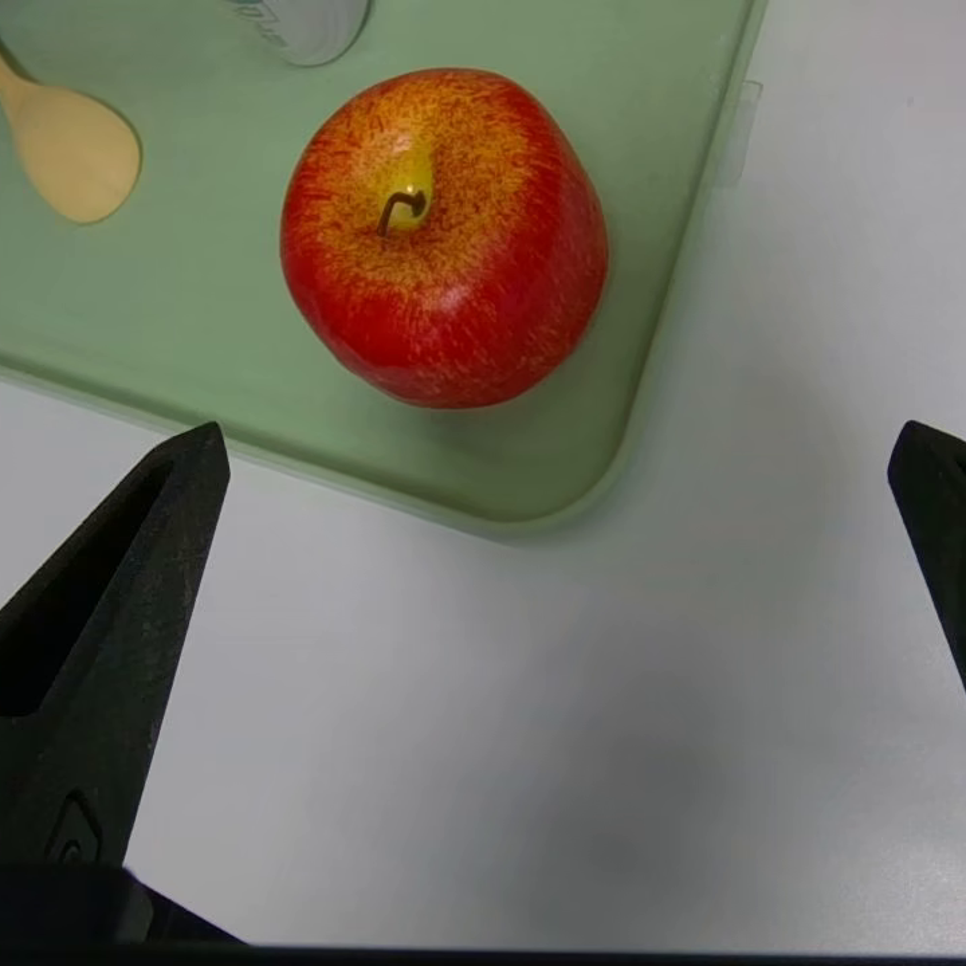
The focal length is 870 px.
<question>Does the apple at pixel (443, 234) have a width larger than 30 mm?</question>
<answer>yes</answer>
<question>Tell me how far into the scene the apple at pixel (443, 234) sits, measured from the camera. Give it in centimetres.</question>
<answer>18.7 cm</answer>
